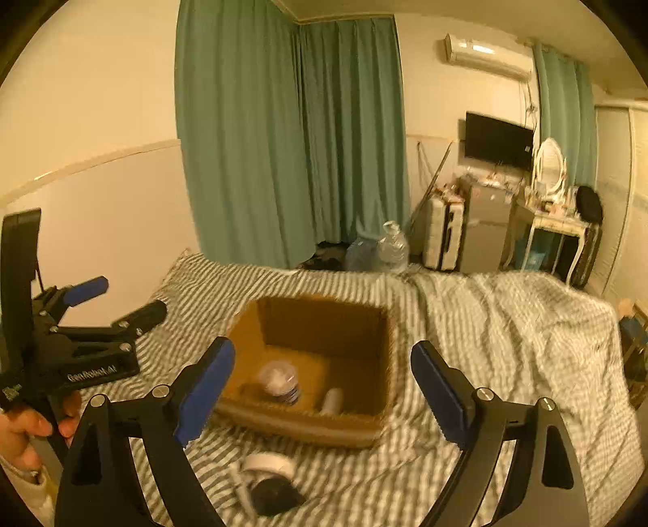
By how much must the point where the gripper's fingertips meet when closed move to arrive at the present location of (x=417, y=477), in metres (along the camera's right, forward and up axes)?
(0.133, 0.121, -0.258)

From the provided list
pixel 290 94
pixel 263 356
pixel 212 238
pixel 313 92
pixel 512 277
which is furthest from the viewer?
pixel 313 92

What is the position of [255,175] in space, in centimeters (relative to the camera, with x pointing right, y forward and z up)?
(-42.3, 142.7, 59.7)

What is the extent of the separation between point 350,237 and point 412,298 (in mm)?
1899

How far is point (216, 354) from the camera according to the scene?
94 millimetres

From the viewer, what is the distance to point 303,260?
226.8 cm

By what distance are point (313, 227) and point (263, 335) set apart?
6.760 ft

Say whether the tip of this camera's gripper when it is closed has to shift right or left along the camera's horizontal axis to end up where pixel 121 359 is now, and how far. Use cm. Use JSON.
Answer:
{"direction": "left", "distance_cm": 11.7}

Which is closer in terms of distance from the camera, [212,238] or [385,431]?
[385,431]

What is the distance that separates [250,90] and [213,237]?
950mm

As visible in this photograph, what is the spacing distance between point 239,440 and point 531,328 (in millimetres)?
721

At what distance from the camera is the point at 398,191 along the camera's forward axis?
215.2 cm

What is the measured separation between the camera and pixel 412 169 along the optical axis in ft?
6.747

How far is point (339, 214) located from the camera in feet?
8.103

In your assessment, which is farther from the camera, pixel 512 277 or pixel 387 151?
pixel 387 151

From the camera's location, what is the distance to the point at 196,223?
1031 mm

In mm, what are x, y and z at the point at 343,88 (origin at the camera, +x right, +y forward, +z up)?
(183, 1847, 1697)

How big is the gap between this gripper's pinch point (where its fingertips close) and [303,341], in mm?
416

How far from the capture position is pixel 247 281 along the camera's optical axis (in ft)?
2.622

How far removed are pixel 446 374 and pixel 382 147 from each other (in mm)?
2285

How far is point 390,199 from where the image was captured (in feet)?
7.172

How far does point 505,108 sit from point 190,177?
2567 mm

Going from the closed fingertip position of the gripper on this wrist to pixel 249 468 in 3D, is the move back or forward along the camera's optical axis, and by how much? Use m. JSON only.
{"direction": "forward", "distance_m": 0.145}

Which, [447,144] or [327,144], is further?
[327,144]

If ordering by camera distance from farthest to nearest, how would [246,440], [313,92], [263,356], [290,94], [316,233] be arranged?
[316,233], [313,92], [290,94], [263,356], [246,440]

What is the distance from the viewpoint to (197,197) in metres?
1.012

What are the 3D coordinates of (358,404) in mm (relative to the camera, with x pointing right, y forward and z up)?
(65, 423, -250)
